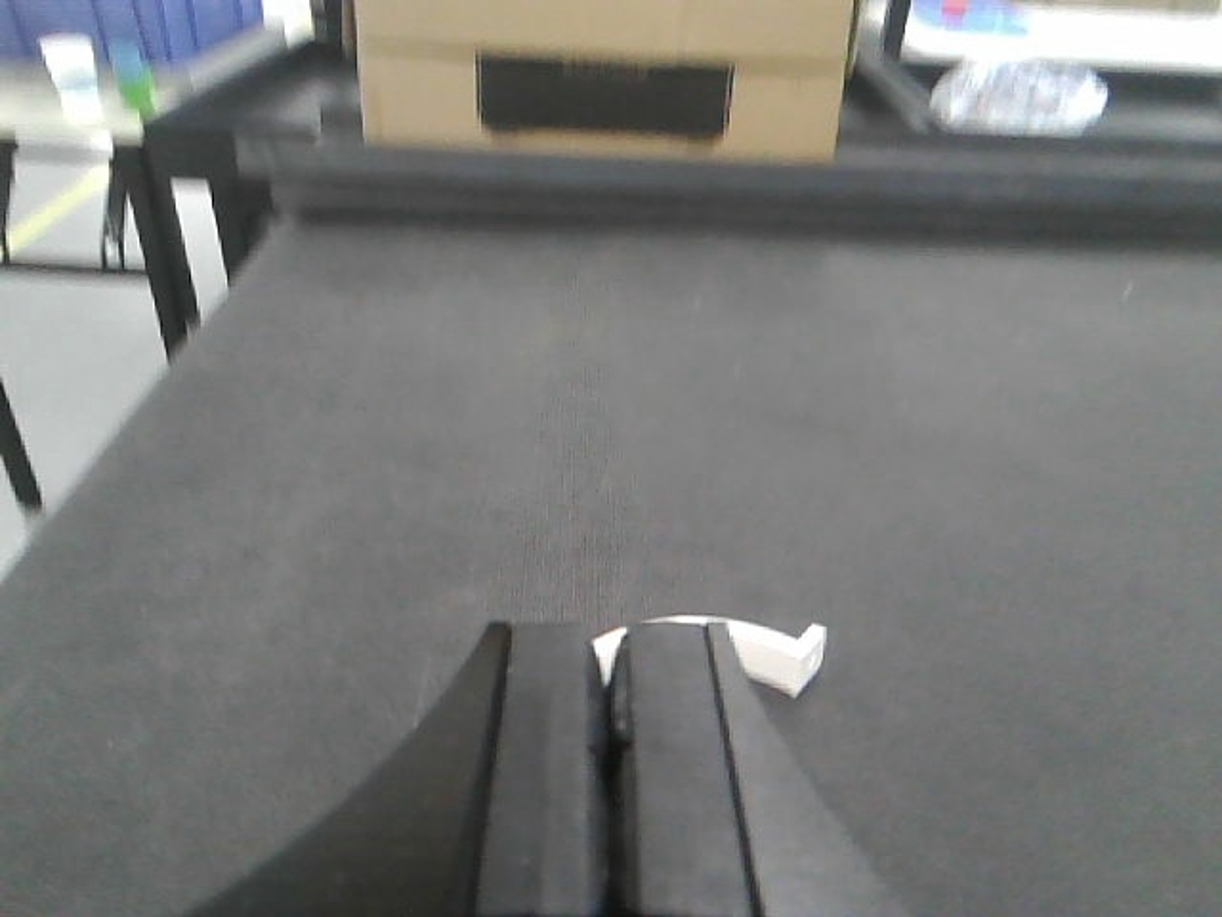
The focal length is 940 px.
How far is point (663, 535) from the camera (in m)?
0.55
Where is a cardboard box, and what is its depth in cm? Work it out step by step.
Position in the image: (604, 77)
Edges: (361, 81), (841, 81)
Span in the image = 841 - 361 = 480 px
Physical span ~ 45.8 cm
Distance = focal length * physical span / span in the image = 940 * 45.8 / 480 = 89.7 cm
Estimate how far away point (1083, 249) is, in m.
0.94
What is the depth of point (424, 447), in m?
0.62
